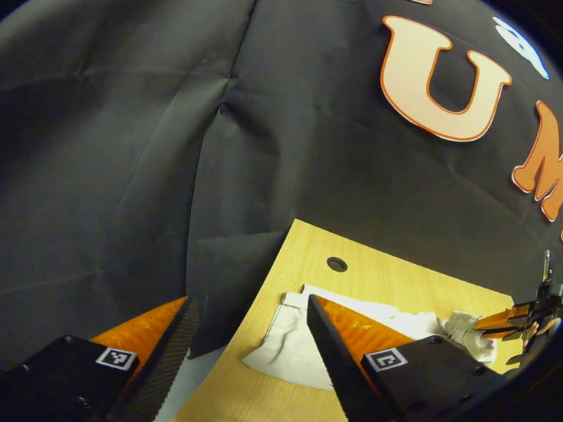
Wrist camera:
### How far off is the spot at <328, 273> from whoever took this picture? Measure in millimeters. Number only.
490

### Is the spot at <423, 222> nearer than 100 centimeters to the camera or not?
yes

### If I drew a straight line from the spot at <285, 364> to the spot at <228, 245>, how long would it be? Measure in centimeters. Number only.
37.1

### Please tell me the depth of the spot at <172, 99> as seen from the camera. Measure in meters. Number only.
0.308

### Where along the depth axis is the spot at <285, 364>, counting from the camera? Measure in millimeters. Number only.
254

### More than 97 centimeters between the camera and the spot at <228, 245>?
no

